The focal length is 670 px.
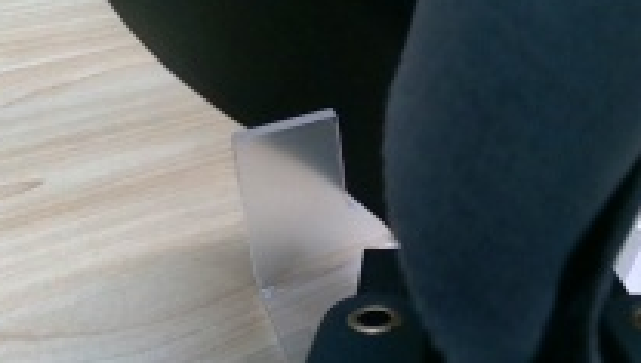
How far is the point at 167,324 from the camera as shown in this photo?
20.8 cm

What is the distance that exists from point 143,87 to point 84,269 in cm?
9.0

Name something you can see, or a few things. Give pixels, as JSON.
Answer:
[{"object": "cloth", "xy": [574, 87]}]

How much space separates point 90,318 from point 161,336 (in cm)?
2.3

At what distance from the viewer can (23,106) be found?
27.5 cm

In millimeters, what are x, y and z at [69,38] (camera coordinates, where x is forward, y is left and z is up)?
(305, 107, 62)

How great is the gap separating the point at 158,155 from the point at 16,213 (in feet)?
0.164

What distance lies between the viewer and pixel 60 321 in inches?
8.26

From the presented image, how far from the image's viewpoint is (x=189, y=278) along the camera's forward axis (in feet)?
0.717

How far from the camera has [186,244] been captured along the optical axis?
0.748 ft

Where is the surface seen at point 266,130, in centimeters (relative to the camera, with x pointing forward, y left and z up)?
(16.5, 1.2, 1.2)

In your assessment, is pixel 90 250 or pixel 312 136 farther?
pixel 90 250

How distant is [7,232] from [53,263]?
2.2 centimetres

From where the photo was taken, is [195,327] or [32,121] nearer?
[195,327]

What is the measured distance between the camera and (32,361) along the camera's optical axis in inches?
7.93

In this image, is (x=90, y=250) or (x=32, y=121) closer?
(x=90, y=250)

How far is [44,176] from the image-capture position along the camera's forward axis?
250 mm

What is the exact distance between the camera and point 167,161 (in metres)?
0.254
